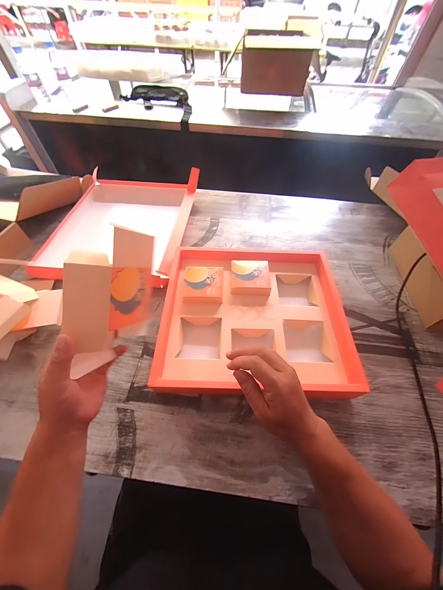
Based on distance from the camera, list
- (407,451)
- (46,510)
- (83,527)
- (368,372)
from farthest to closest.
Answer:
(83,527) → (368,372) → (407,451) → (46,510)

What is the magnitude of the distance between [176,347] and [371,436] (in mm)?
372

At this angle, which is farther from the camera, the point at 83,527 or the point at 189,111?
the point at 189,111

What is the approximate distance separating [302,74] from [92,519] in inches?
77.95

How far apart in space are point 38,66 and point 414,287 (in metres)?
1.540

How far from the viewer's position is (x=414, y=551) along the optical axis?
260mm

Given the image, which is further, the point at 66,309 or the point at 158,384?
the point at 158,384

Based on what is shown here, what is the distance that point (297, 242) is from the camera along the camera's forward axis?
0.643 meters

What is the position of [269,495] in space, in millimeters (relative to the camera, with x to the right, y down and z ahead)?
(71, 300, 334)

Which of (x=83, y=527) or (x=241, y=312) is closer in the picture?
(x=241, y=312)

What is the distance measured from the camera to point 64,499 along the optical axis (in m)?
0.270

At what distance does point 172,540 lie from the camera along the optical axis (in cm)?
39.2

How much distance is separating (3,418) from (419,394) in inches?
29.21

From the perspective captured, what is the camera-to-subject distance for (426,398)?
16.40 inches

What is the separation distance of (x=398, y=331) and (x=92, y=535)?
115.1 centimetres

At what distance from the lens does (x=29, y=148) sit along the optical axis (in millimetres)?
1078

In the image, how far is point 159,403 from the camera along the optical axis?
404 mm

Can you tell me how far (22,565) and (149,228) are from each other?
650mm

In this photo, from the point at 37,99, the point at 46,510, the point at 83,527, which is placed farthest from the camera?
the point at 37,99

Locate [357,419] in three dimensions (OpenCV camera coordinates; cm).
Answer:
(23.9, 21.9, 39.3)

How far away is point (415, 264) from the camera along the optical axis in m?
0.496

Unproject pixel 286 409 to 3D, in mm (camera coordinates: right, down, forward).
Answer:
(80, 141, 275)

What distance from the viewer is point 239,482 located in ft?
1.124
